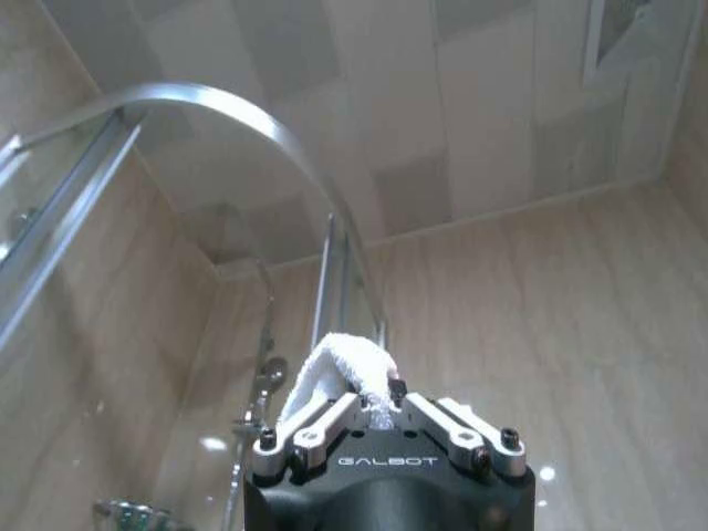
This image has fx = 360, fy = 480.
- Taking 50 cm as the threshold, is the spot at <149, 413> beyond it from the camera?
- Yep.
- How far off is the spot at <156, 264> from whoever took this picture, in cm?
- The depth is 146.2 cm.
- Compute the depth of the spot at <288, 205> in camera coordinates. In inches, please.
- The spot at <288, 205> sits about 60.2 in away.
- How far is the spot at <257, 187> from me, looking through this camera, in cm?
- Estimated at 148.9 cm.
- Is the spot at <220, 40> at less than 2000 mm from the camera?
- Yep.
